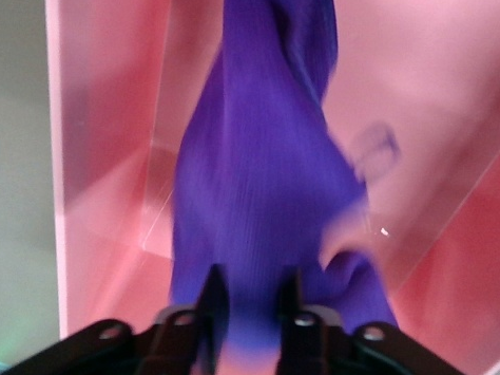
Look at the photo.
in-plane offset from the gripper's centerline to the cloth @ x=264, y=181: right 4 mm, up 47 mm
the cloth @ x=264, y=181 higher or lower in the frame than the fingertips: higher
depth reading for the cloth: 146 mm
